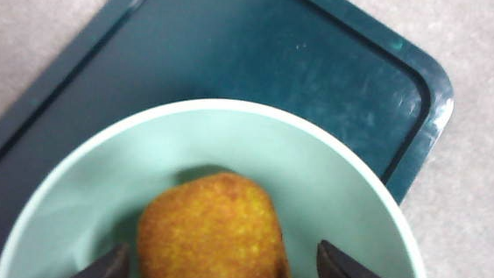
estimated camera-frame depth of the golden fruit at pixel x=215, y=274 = 11.8 centimetres
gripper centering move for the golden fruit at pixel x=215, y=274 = 0.4 centimetres left, 0.3 centimetres down
